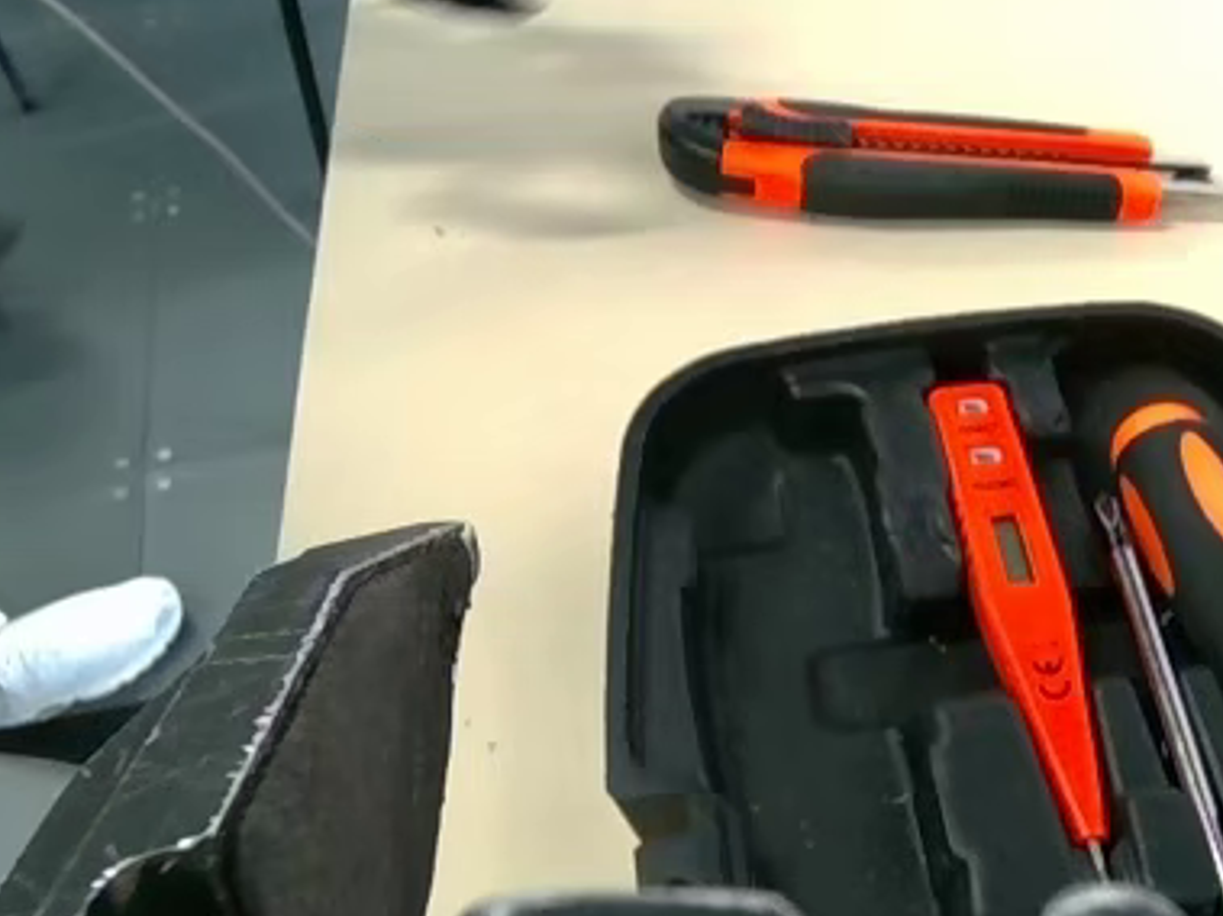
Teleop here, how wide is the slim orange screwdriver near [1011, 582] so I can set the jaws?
approx. 1.8 centimetres
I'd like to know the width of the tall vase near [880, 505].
I'd need a view that shows the tall vase, and this one doesn't.
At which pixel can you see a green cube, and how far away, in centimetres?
I can't find the green cube in this picture.
